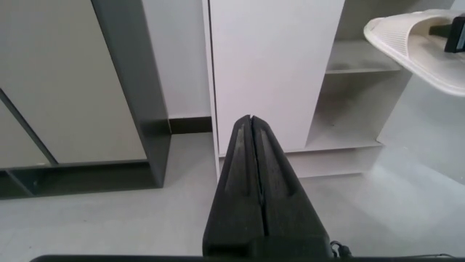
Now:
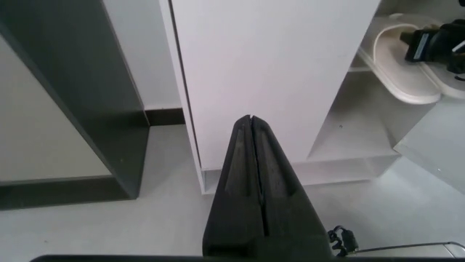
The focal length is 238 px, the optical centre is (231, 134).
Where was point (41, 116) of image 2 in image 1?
[109, 100]
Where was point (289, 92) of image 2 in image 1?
[287, 83]
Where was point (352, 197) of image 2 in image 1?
[347, 187]
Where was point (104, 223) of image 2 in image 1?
[135, 206]
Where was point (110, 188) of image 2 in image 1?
[140, 178]
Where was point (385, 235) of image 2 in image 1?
[378, 217]
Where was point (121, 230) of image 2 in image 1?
[149, 212]
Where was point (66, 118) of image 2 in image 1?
[125, 103]
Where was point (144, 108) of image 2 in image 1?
[169, 116]
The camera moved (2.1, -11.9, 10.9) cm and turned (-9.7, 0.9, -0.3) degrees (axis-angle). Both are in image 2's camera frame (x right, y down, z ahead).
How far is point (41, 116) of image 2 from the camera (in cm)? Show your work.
In image 1: (109, 100)
Lens distortion: small
Corrected for the turn = (109, 100) rotated by (9.7, -0.9, 0.3) degrees = (99, 56)
Shift in y = 56 - 116 = -60 px
Pixels from centre = 56 - 134 = -78 px
Depth = (focal length * move down - pixels from centre * move ahead) / shift = (238 * (-11.9) - (-78) * 10.9) / (-60) = (-2832.2 - (-850.2)) / (-60) = -1982 / (-60) = 33.0 cm
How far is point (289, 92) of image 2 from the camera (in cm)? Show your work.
In image 1: (287, 83)
Lens distortion: small
Corrected for the turn = (287, 83) rotated by (9.7, -0.9, 0.3) degrees = (286, 39)
Shift in y = 39 - 92 = -53 px
Pixels from centre = 39 - 134 = -95 px
Depth = (focal length * move down - pixels from centre * move ahead) / shift = (238 * (-11.9) - (-95) * 10.9) / (-53) = (-2832.2 - (-1035.5)) / (-53) = -1796.7 / (-53) = 33.9 cm
